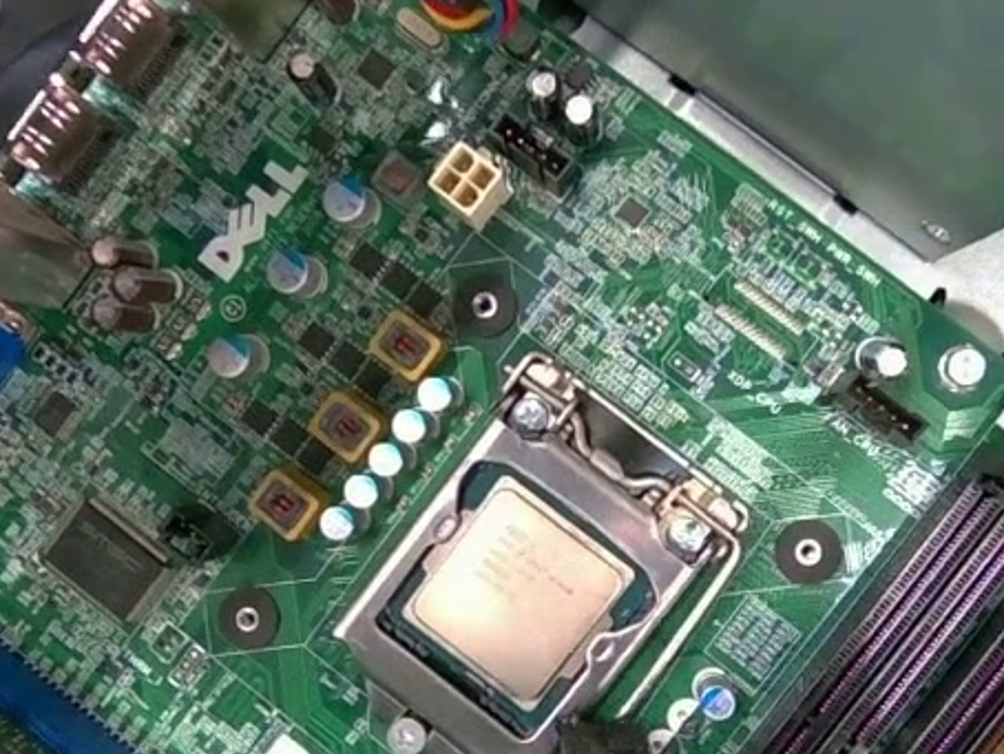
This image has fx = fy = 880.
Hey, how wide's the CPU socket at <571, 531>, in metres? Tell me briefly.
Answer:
The CPU socket at <571, 531> is approximately 0.053 m in width.
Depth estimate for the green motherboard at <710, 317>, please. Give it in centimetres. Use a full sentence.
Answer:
Measured from the camera, the green motherboard at <710, 317> is 16.3 cm away.
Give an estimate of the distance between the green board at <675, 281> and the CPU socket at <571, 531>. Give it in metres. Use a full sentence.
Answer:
The Euclidean distance from the green board at <675, 281> to the CPU socket at <571, 531> measures 0.050 m.
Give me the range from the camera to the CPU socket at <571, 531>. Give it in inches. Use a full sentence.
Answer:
Looking through the camera, the CPU socket at <571, 531> is about 6.3 in away.
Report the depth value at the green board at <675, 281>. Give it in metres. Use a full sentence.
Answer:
Along the camera's viewing axis, the green board at <675, 281> is 0.164 m out.
